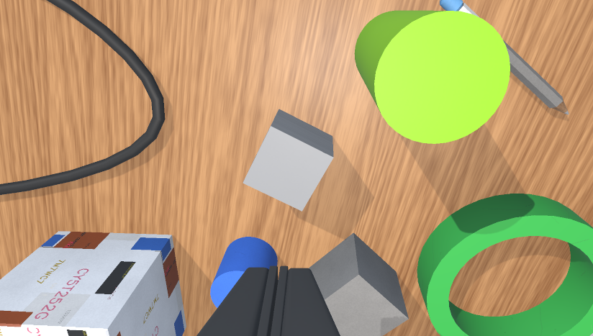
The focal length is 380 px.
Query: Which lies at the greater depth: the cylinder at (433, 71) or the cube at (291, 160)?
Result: the cube
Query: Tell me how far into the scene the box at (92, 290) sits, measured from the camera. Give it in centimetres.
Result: 18.8 cm
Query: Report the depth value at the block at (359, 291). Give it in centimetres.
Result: 19.3 cm
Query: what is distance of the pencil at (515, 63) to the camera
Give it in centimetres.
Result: 17.5 cm
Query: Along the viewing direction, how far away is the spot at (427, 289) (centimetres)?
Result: 20.7 cm
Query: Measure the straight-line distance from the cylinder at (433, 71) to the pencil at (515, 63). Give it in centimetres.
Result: 9.5 cm
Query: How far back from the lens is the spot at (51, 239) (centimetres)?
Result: 22.9 cm
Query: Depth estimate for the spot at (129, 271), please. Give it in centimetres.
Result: 20.1 cm
